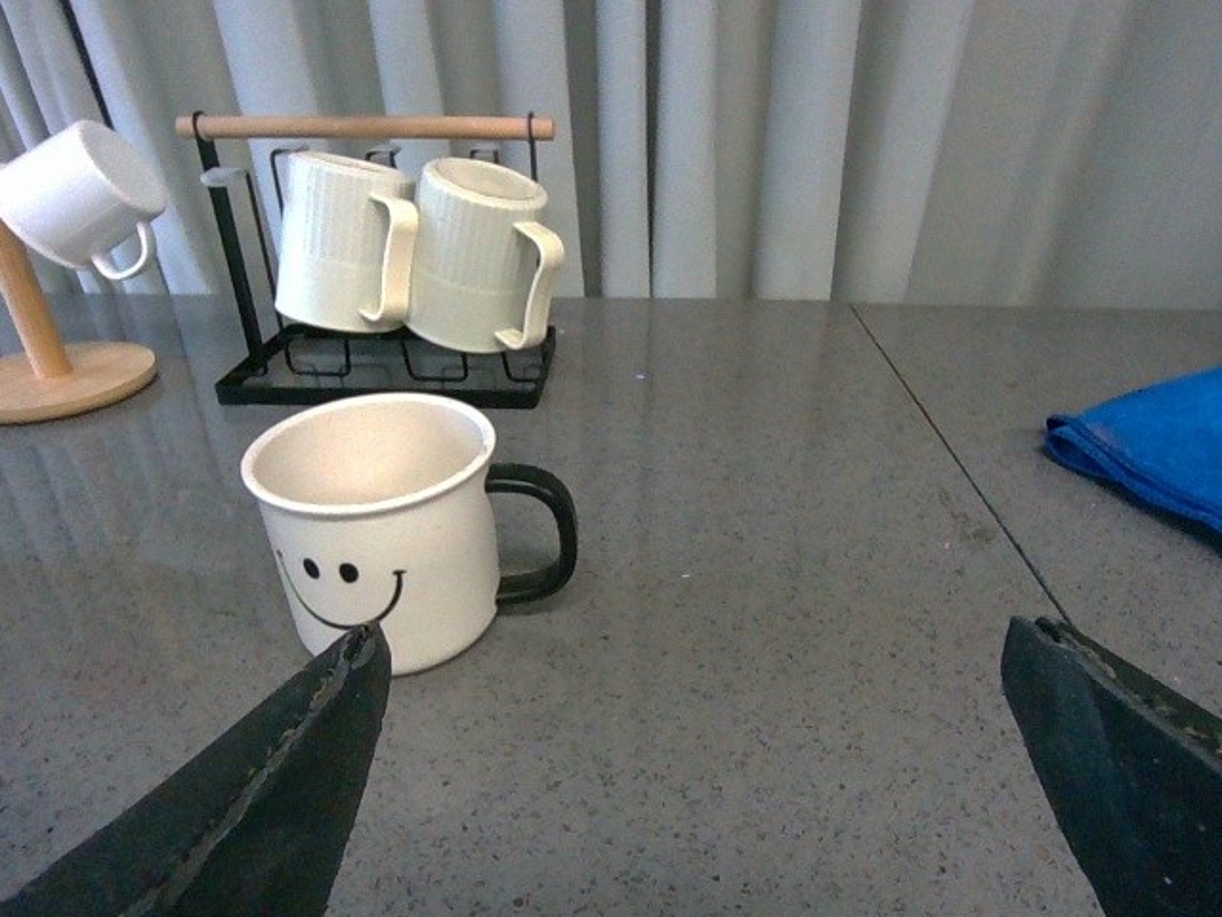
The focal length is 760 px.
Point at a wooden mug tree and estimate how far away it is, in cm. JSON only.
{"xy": [52, 381], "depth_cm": 53.1}
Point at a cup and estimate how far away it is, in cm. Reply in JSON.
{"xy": [388, 505], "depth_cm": 26.2}
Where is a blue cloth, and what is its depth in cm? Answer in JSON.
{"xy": [1152, 440], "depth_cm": 42.5}
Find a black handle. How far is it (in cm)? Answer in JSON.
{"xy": [506, 476], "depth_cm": 30.2}
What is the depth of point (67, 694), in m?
0.295
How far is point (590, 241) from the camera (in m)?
0.736
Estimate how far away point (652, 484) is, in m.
0.435
